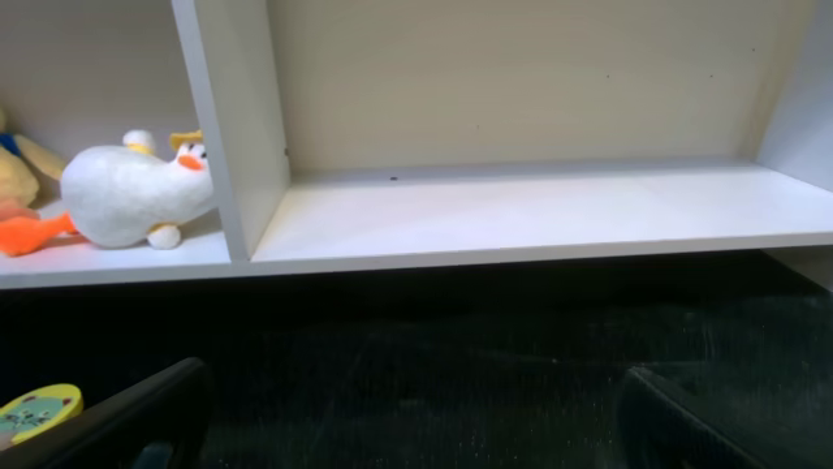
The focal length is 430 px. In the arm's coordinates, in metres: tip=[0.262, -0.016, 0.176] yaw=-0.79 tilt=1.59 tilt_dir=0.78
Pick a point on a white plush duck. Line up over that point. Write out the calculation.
White plush duck: pixel (137, 196)
Going straight down, the gripper lands: below the image
Gap right in the image ≈ -0.203 m
Gap up in the image ≈ 0.204 m
Image right, in the arm's axes = (cos(yaw), sin(yaw)) = (cos(-0.79), sin(-0.79)) = (0.704, -0.710)
Image up, in the arm's axes = (-sin(yaw), cos(yaw)) = (0.710, 0.704)
Move = gap right × image right + gap up × image up = -0.203 × (0.704, -0.710) + 0.204 × (0.710, 0.704) = (0.002, 0.288) m
New position = tip + move = (0.262, -0.016) + (0.002, 0.288) = (0.264, 0.272) m
Length of the move = √(0.002² + 0.288²) = 0.288 m
Lined up before moving (within 0.02 m)? 0.288 ≥ 0.02, so no
